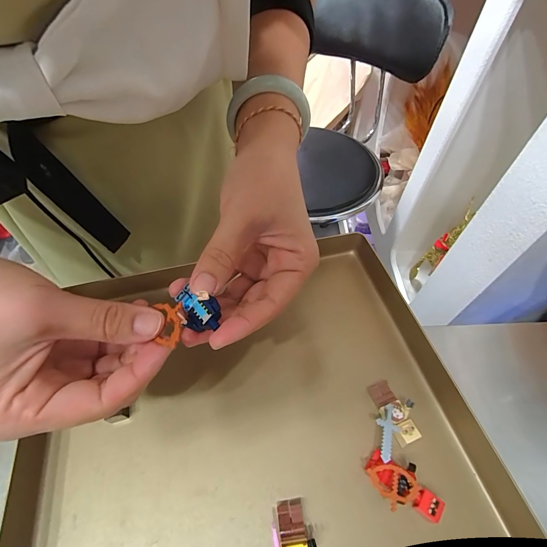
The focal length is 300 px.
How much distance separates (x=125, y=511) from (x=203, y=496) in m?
0.05

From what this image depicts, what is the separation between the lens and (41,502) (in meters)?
0.19

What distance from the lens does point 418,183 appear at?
26.43 inches

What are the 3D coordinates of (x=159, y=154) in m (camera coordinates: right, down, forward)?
(-0.122, -0.127, 0.324)

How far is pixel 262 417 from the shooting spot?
0.22 metres

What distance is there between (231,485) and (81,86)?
246mm

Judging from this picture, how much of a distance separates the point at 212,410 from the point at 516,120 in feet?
2.49

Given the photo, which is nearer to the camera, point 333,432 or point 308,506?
point 308,506

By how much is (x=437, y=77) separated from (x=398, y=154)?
23.0cm

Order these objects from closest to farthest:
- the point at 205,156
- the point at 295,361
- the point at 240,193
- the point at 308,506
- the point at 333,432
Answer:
1. the point at 240,193
2. the point at 308,506
3. the point at 333,432
4. the point at 295,361
5. the point at 205,156

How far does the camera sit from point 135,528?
18.2 cm

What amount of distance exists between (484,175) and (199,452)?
0.77 meters

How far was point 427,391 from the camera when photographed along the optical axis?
0.750ft

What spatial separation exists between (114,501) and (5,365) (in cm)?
12.3

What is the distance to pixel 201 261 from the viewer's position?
0.17 meters

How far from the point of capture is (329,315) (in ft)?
0.90

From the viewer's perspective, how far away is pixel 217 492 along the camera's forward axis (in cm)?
19.2

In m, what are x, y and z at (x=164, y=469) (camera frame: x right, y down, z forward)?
(-0.072, 0.129, 0.199)

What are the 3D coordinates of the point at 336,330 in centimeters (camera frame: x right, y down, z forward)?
(5.5, 4.9, 26.3)

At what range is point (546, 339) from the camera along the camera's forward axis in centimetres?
42.6

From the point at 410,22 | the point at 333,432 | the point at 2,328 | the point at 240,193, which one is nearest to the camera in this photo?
the point at 2,328

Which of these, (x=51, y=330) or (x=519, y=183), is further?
(x=519, y=183)

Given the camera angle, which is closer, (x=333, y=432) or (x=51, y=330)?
(x=51, y=330)
